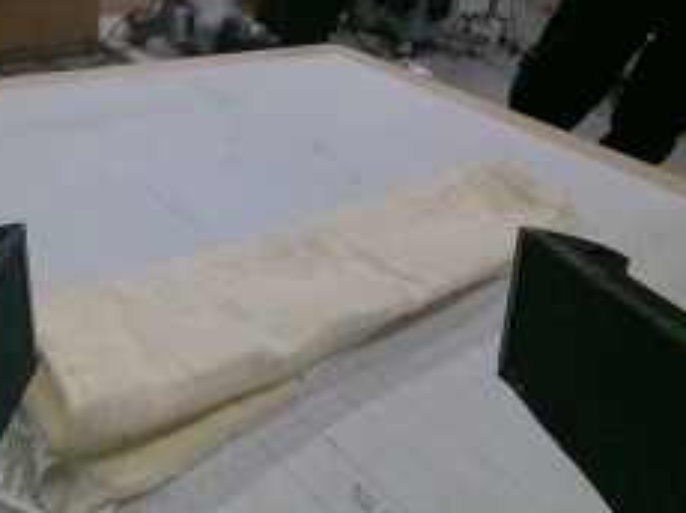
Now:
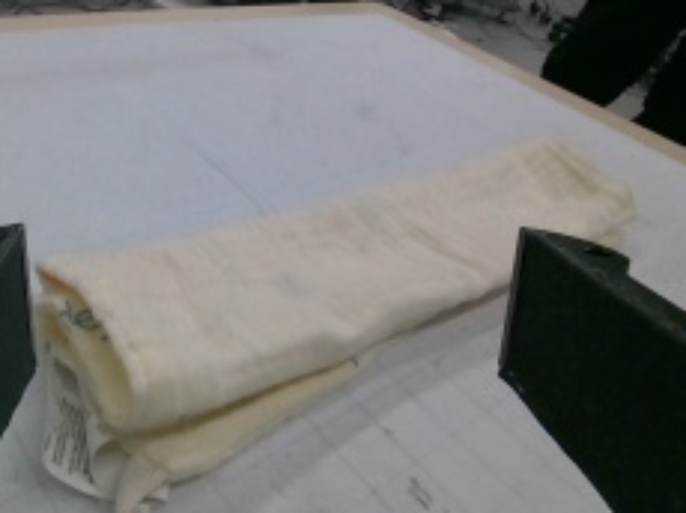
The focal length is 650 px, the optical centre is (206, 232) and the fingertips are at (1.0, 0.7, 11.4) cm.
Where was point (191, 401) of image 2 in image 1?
[128, 419]
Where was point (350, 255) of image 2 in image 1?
[294, 278]
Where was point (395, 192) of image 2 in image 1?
[339, 217]
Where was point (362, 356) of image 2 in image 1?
[306, 372]
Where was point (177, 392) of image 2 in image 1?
[114, 411]
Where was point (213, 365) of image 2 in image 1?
[150, 385]
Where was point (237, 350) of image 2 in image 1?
[175, 370]
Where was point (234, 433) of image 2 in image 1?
[178, 451]
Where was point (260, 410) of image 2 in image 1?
[205, 428]
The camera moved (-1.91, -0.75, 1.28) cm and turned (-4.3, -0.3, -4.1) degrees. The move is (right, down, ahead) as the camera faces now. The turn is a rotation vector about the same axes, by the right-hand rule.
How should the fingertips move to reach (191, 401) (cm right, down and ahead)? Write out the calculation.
Same point in image 1: (128, 419)
Lens distortion: small
With the camera's turn undone = (128, 419) rotated by (4.3, 0.3, 4.1) degrees = (122, 361)
Shift in x = 122 - 191 = -69 px
Pixels from centre = 122 - 206 = -84 px
Depth = (focal length * move right - pixels from centre * move ahead) / shift = (650 * (-1.91) - (-84) * 1.28) / (-69) = (-1241.5 - (-107.52)) / (-69) = -1133.98 / (-69) = 16.4 cm
Right of the camera = (x - centre x) * depth / focal length = (191 - 206) * 16.4 / 650 = -0.4 cm
Down from the camera = (y - centre y) * depth / focal length = (401 - 232) * 16.4 / 650 = 4.3 cm
From the fingertips = (right, down, depth) - fingertips = (-0.4, 4.3, 16.4) - (1.0, 0.7, 11.4) = (-1.4, 3.6, 5.0) cm
Is that point where the fingertips would close? no
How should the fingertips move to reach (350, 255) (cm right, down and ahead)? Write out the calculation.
Same point in image 1: (294, 278)
Lens distortion: small
With the camera's turn undone = (294, 278) rotated by (4.3, 0.3, 4.1) degrees = (295, 235)
Shift in x = 295 - 350 = -55 px
Pixels from centre = 295 - 206 = 89 px
Depth = (focal length * move right - pixels from centre * move ahead) / shift = (650 * (-1.91) - 89 * 1.28) / (-55) = (-1241.5 - 113.92) / (-55) = -1355.42 / (-55) = 24.6 cm
Right of the camera = (x - centre x) * depth / focal length = (350 - 206) * 24.6 / 650 = 5.4 cm
Down from the camera = (y - centre y) * depth / focal length = (255 - 232) * 24.6 / 650 = 0.9 cm
From the fingertips = (right, down, depth) - fingertips = (5.4, 0.9, 24.6) - (1.0, 0.7, 11.4) = (4.4, 0.2, 13.2) cm
Is that point where the fingertips would close? no
